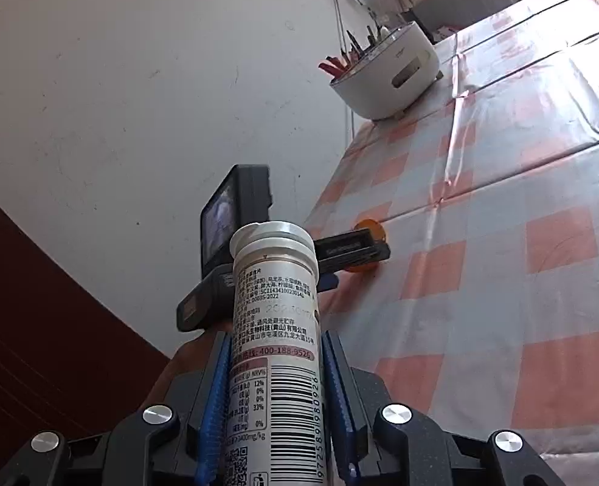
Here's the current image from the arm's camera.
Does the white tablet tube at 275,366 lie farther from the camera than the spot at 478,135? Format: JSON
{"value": false}
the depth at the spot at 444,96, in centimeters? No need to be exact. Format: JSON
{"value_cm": 57}
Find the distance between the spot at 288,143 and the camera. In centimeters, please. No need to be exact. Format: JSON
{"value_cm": 93}
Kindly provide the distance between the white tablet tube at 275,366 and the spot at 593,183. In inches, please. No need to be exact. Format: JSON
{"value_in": 11}
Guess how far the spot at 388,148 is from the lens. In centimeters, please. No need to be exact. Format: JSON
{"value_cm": 58}
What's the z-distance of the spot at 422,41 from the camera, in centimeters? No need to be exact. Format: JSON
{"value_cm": 61}
